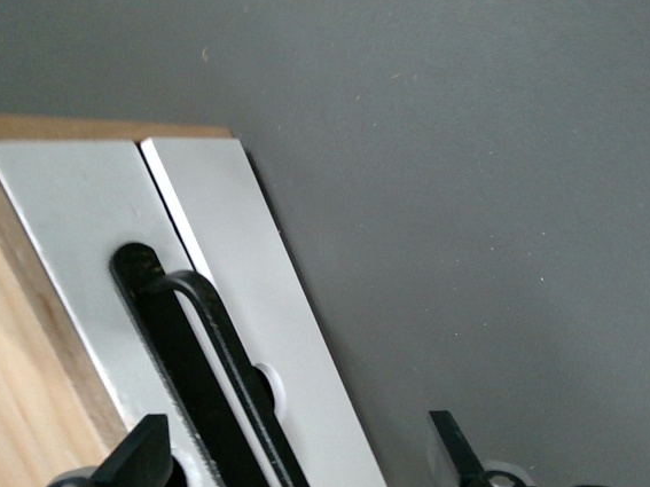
Which way must you shift to be aligned with the black bar handle at pixel column 220, row 383: left or right?
A: right
B: left

B

Tell me the along-axis distance from the gripper's tips to the black bar handle at pixel column 220, row 383. No need to be exact.

7 cm.

